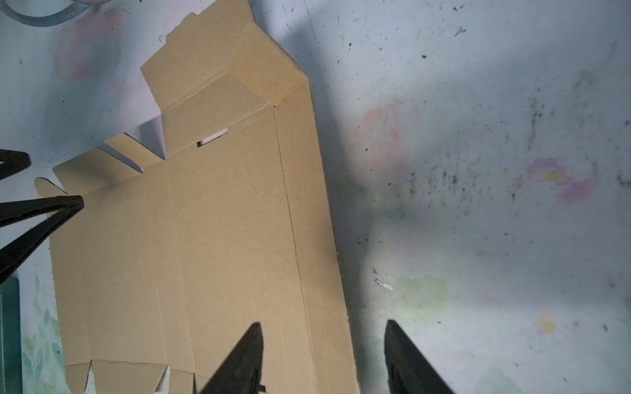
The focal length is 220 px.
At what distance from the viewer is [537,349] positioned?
11.7cm

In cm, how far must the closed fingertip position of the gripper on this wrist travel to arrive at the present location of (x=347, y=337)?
5.5

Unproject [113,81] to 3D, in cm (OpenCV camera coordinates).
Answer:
(-24.1, -13.6, 25.8)

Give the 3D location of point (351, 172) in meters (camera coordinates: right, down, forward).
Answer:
(0.021, -0.022, 0.153)

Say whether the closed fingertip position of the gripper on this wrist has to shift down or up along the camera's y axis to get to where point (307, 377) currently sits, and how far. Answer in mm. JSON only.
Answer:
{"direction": "down", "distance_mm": 69}

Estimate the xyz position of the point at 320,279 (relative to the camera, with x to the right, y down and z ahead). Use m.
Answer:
(-0.001, 0.048, 0.154)

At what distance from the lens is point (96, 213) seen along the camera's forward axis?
0.28 m

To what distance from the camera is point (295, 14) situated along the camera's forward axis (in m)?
0.17

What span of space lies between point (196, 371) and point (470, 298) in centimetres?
24.5

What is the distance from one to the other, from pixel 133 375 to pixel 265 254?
0.23m

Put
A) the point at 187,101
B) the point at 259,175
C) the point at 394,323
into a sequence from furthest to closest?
the point at 187,101, the point at 259,175, the point at 394,323

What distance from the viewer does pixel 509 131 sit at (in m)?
0.12

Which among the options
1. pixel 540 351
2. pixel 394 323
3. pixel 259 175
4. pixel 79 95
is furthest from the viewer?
pixel 79 95

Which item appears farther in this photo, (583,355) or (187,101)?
(187,101)

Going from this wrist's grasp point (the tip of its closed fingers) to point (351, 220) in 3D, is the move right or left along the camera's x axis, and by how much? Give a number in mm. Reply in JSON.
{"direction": "right", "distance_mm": 22}

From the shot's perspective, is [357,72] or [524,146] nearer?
[524,146]

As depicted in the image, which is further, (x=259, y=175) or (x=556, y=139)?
(x=259, y=175)

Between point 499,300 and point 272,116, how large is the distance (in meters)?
0.18

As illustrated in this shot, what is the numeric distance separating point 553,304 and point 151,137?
0.34m

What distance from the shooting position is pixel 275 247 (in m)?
0.17

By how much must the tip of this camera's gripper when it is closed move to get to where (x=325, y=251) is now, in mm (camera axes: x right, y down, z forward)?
(4, -22, 54)

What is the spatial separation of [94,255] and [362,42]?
377mm

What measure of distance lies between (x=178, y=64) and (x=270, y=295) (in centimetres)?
20.5

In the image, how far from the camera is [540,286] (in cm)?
11.6

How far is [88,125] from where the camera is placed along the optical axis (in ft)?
0.93

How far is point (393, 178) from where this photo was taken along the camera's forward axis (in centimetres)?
14.2

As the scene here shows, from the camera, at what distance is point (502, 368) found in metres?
0.12
